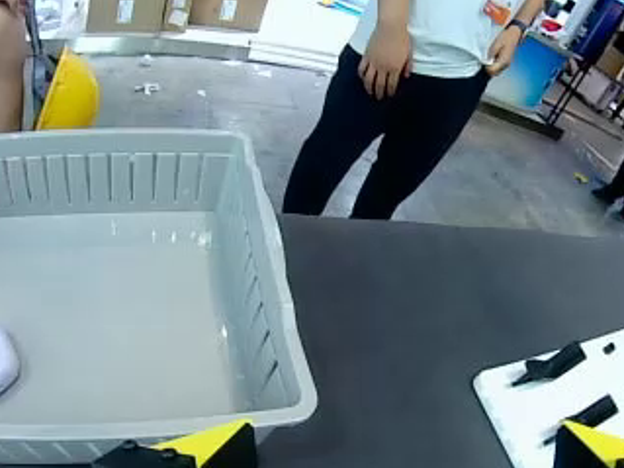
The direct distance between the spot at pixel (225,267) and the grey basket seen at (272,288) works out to 99 mm.
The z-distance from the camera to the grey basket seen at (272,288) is 219 mm.
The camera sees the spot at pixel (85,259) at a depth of 274 mm.
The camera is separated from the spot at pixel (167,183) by 324 mm.
